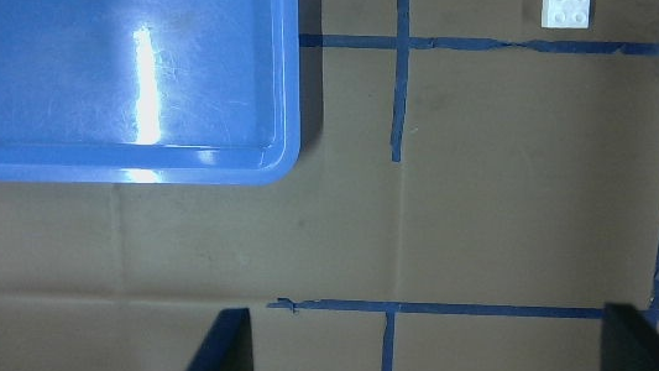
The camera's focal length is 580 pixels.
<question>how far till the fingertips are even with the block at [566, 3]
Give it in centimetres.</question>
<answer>Around 29.6 cm forward.</answer>
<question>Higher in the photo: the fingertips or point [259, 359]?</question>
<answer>The fingertips are higher in the photo.</answer>
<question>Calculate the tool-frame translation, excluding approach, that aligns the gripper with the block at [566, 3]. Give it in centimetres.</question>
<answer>To center the block at [566, 3] on the tool axis, the gripper moves 13.0 cm to the right and 10.9 cm up.</answer>
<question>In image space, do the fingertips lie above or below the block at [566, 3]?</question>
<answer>The fingertips appear below the block at [566, 3] in the image.</answer>
